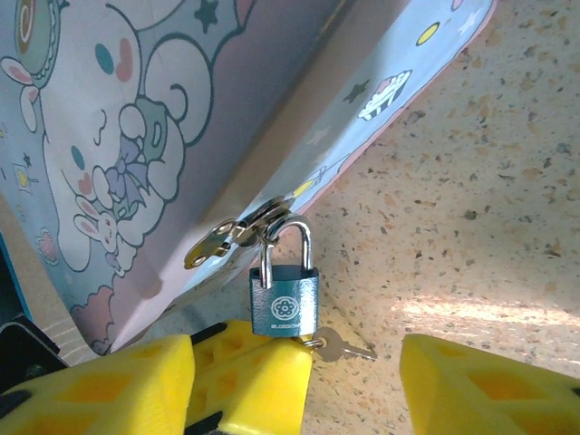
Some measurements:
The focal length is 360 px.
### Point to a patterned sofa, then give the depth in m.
can't see any patterned sofa

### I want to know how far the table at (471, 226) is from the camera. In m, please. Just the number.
0.115

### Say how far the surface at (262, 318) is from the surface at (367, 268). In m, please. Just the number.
0.047

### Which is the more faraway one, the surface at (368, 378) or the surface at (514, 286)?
surface at (368, 378)

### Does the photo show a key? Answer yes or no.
yes

